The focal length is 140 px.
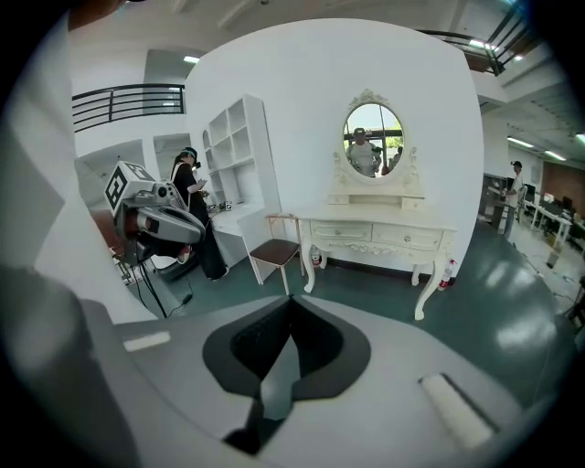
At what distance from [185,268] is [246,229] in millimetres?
1501

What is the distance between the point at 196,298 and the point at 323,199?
1.824 m

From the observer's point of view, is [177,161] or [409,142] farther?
[177,161]

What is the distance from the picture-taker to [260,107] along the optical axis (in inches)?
45.07

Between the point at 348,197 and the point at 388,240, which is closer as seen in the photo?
the point at 388,240

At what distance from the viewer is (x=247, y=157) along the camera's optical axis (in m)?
1.244

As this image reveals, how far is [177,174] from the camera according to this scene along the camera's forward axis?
1.007 m

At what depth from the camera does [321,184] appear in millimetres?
1240

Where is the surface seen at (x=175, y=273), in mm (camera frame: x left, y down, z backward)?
(1781, 648, -1690)

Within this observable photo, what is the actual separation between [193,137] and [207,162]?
1.038 meters

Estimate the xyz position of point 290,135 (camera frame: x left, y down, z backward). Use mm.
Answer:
(25, -932, -1191)

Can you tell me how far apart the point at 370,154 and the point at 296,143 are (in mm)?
681

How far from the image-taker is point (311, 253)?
109.7 cm

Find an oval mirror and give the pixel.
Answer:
(372, 140)

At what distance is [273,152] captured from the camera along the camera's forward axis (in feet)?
4.481

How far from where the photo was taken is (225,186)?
1646 mm

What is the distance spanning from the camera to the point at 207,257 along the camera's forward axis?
148.7 centimetres

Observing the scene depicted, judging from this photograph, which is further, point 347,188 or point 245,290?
point 245,290
